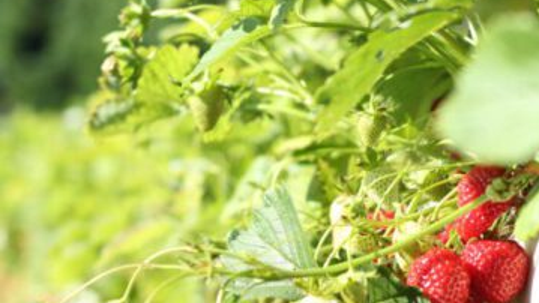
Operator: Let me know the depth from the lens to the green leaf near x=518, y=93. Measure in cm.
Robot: Looks like 54.5 cm.
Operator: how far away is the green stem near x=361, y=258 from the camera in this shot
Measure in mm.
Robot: Roughly 742 mm.
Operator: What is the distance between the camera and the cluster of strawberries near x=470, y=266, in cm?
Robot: Around 77.4 cm.
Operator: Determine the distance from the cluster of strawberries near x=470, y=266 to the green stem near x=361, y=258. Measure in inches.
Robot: About 2.3 in apart.
